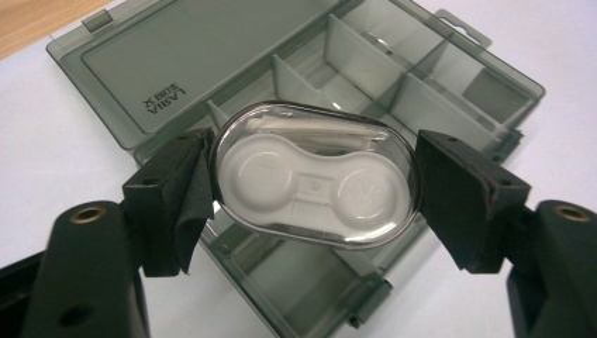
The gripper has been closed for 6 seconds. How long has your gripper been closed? 6 seconds
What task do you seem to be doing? You seem to be moving an oval case into or out of an open compartment box.
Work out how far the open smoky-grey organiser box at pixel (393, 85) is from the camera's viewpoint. approximately 17.5 centimetres
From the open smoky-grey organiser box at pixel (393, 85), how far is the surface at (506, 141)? approximately 6.9 centimetres
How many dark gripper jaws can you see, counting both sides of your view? Two
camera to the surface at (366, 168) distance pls approximately 8.0 centimetres
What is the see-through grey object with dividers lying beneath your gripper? It is an open plastic organiser box.
